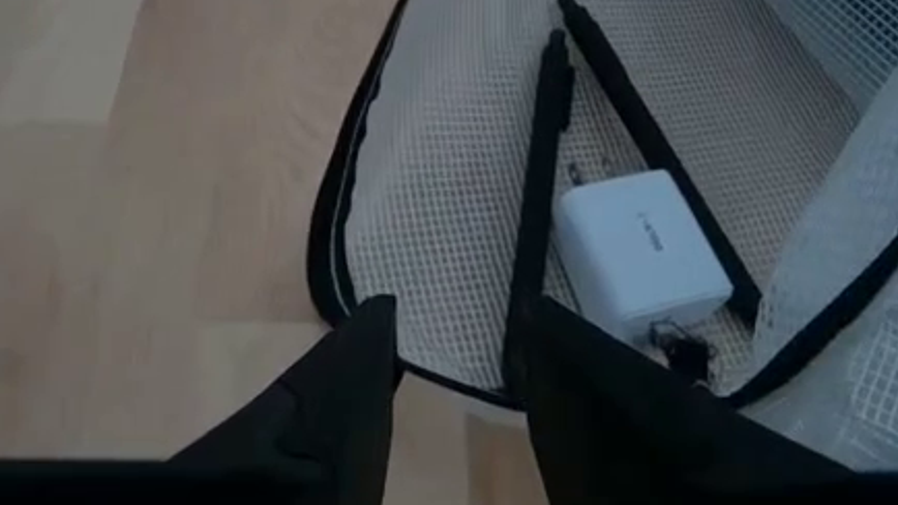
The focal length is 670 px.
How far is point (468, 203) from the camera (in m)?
0.238
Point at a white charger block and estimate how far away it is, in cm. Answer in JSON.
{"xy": [648, 280], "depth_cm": 20.2}
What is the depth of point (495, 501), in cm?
19.1
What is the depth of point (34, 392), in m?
0.201
